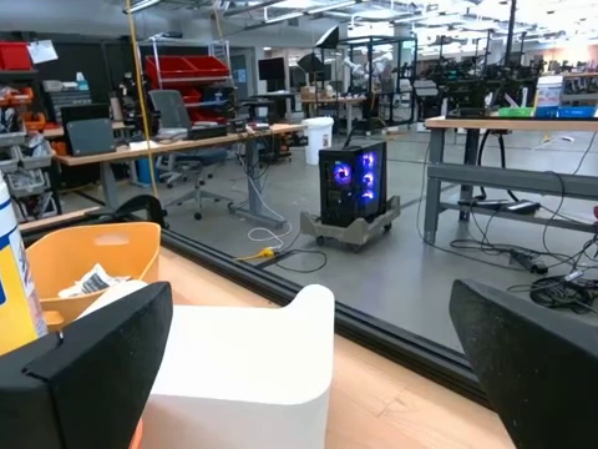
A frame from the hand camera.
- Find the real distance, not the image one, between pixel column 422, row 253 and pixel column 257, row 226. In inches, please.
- Roughly 50.4 in
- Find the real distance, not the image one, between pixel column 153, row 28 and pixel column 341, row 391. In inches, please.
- Roughly 194.0 in
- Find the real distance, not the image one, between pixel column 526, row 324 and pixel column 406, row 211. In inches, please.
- Roughly 134.3 in
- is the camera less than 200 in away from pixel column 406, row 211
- Yes
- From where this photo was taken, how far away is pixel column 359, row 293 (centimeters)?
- Roughly 218.6 cm
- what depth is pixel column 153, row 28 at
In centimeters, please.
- Roughly 436.6 cm
